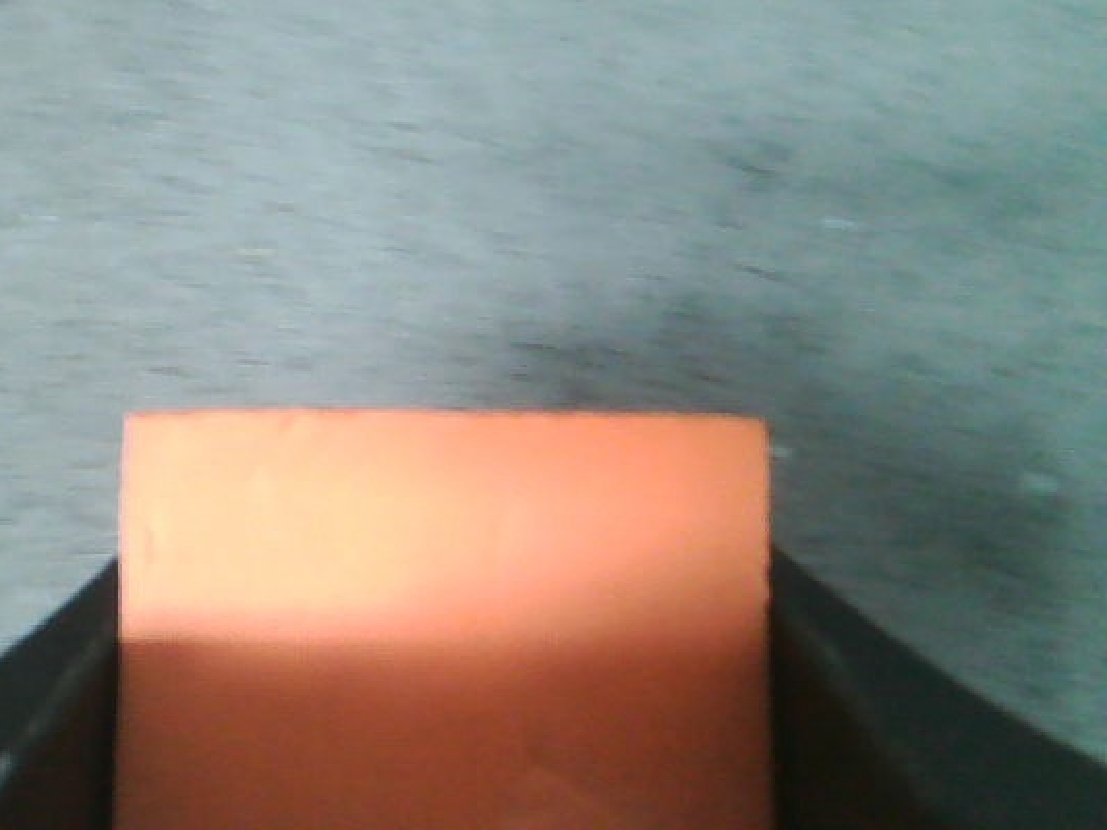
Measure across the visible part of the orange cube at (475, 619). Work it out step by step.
True span ≈ 5.7 cm
Opposite edges: (121, 619), (765, 619)
Span in the image = 765 - 121 = 644 px
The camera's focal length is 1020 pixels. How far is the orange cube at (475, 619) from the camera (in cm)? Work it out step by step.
Distance from the camera = focal length · true span / span in the image = 1020 · 5.7 / 644 = 9.0 cm
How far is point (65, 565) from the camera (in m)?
0.23
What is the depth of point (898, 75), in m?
0.24
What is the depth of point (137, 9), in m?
0.26
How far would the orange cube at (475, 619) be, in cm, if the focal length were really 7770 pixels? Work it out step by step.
Distance from the camera = focal length · true span / span in the image = 7770 · 5.7 / 644 = 68.8 cm
